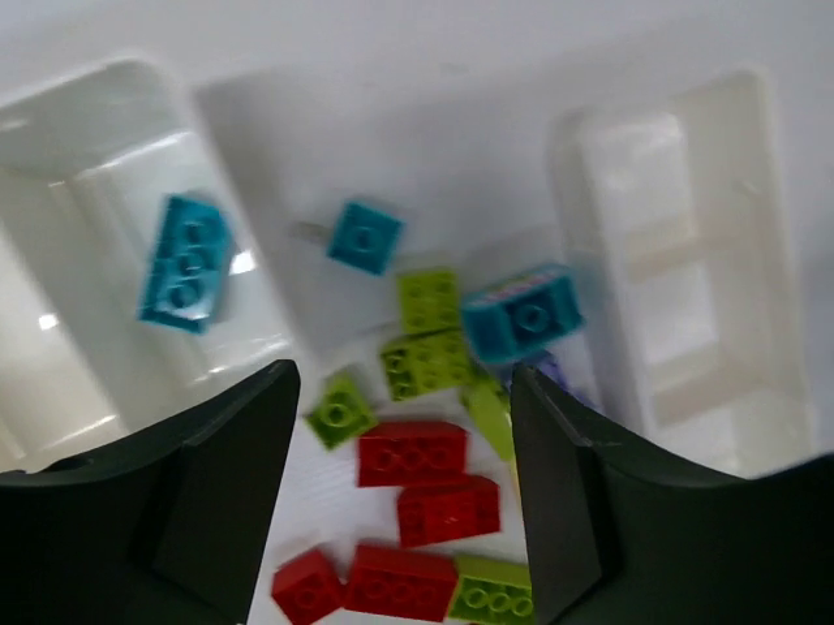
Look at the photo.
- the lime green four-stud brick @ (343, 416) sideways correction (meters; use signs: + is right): -0.035
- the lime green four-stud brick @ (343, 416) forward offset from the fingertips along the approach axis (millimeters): 54
